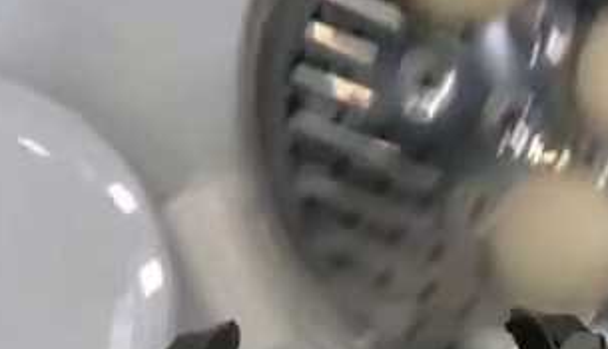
Which of these is closer to the viewer: the point at <585, 260> or the point at <172, 294>? Tell me briefly. Should be the point at <585, 260>.
What's the depth of the point at <333, 70> in this frame? Round it. Tell me briefly. Looks like 35 centimeters.
From the viewpoint of this shot, is the point at <437, 80> under 60 centimeters away? Reply YES or NO. YES
From this vantage point, how far off is the point at <321, 2>? Round it. Tell me briefly. Around 34 centimeters.
I want to know how far the point at <415, 228> is from the camera. Round it. Tell me briefly. About 35 centimeters from the camera.
Camera distance of the point at <515, 80>? Round it. Tell me briefly. It's roughly 35 centimeters from the lens.
